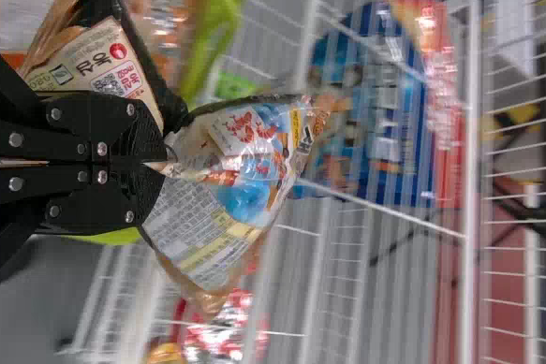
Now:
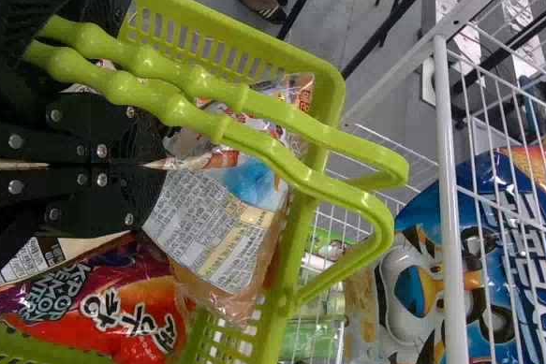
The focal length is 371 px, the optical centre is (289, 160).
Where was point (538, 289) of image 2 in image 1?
[385, 109]
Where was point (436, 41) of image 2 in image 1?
out of view
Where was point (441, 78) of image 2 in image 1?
out of view
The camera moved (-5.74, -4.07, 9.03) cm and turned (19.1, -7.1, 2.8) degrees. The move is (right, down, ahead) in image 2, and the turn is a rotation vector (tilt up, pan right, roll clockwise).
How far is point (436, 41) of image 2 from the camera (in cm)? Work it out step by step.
Match in image 1: out of view, so can't triangulate
Depth ~ 36.7 cm
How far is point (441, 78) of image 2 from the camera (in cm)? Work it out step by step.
Match in image 1: out of view, so can't triangulate
Depth ~ 33.4 cm
